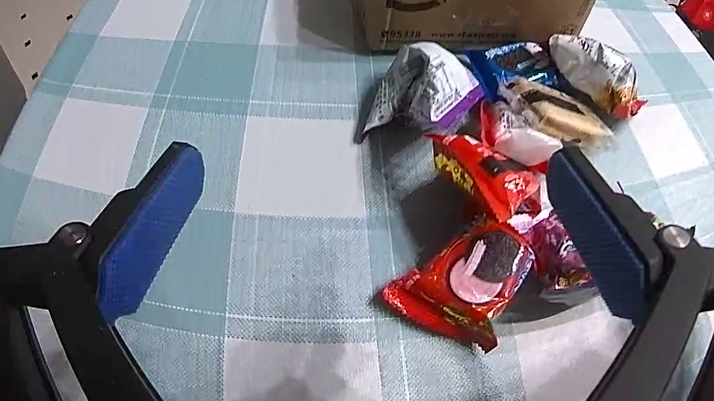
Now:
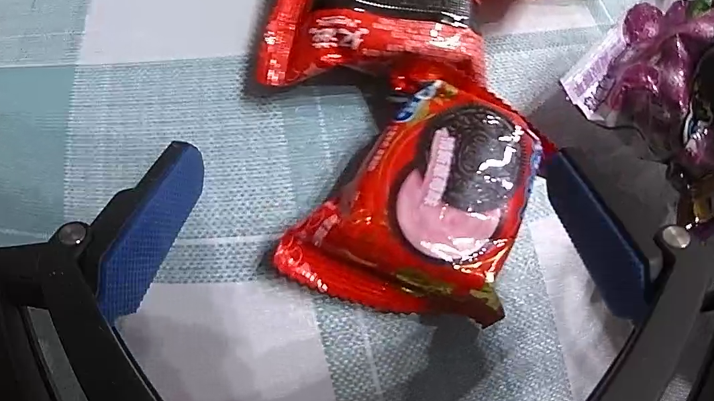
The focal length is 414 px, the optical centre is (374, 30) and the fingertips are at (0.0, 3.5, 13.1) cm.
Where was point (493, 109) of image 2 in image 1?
[510, 234]
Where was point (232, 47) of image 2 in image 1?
[341, 211]
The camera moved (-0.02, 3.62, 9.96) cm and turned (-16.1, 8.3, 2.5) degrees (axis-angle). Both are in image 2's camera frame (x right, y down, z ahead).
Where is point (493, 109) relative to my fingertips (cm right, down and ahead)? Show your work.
In image 1: (510, 234)
Lens distortion: too large to triangulate
Estimated depth ≈ 11.6 cm
Right of the camera ≈ 3.5 cm
Down from the camera ≈ 2.3 cm
Offset = (right, down, depth) - fingertips = (3.5, 2.3, 11.6) - (0.0, 3.5, 13.1) = (3.5, -1.2, -1.5) cm
Between the fingers? maybe
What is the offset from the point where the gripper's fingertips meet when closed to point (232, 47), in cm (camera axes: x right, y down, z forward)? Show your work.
In image 1: (341, 211)
Lens distortion: too large to triangulate
Estimated depth ≈ 14.4 cm
Right of the camera ≈ -5.1 cm
Down from the camera ≈ 0.6 cm
Offset = (right, down, depth) - fingertips = (-5.1, 0.6, 14.4) - (0.0, 3.5, 13.1) = (-5.1, -2.9, 1.3) cm
Between the fingers? no
